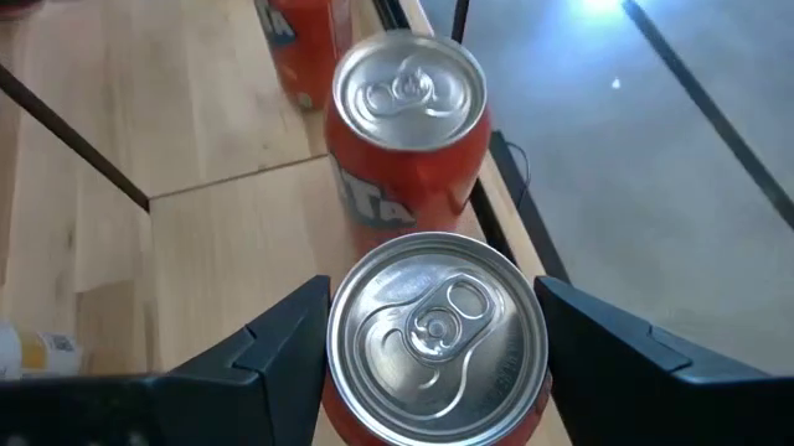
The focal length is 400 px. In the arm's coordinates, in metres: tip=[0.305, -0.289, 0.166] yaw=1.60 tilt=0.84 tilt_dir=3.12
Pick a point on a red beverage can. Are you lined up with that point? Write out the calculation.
Red beverage can: pixel (433, 335)
Going straight down, the gripper lands at: (443, 292)
Error right in the picture ≈ -0.004 m
Error up in the picture ≈ -0.014 m
Picture right, in the arm's axes = (cos(yaw), sin(yaw)) = (cos(1.60), sin(1.60)) = (-0.029, 1.000)
Picture up, in the arm's axes = (-sin(yaw), cos(yaw)) = (-1.000, -0.029)
Move = error right * picture right + error up * picture up = -0.004 * (-0.029, 1.000) + (-0.014) * (-1.000, -0.029) = (0.014, -0.004) m
Goal = tip + move = (0.305, -0.289) + (0.014, -0.004) = (0.319, -0.293) m
Length of the move = sqrt(0.014^2 + (-0.004)^2) = 0.015 m
Lined up (within 0.02 m)? 0.015 < 0.02, so yes
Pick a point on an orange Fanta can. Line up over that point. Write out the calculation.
Orange Fanta can: pixel (408, 124)
Going straight down, the gripper lands at: (443, 292)
Error right in the picture ≈ -0.009 m
Error up in the picture ≈ 0.059 m
Picture right, in the arm's axes = (cos(yaw), sin(yaw)) = (cos(1.60), sin(1.60)) = (-0.029, 1.000)
Picture up, in the arm's axes = (-sin(yaw), cos(yaw)) = (-1.000, -0.029)
Move = error right * picture right + error up * picture up = -0.009 * (-0.029, 1.000) + 0.059 * (-1.000, -0.029) = (-0.059, -0.011) m
Goal = tip + move = (0.305, -0.289) + (-0.059, -0.011) = (0.246, -0.300) m
Length of the move = sqrt((-0.059)^2 + (-0.011)^2) = 0.060 m
Lined up before the move (within 0.02 m)? 0.060 >= 0.02, so no
